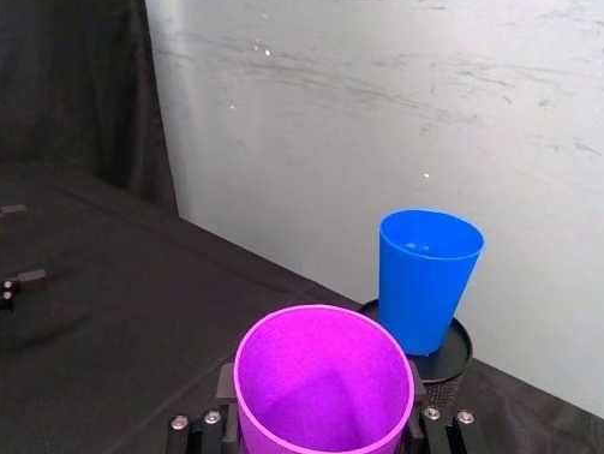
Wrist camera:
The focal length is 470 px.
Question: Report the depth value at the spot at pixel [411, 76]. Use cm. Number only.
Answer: 69.2

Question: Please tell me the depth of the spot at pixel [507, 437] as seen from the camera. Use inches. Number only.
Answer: 14.9

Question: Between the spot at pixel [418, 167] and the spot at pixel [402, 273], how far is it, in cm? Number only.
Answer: 48.8

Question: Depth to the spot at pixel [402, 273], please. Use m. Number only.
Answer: 0.283

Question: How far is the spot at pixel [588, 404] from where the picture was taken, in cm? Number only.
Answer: 72.6

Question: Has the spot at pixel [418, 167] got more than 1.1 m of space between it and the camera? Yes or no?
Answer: No.

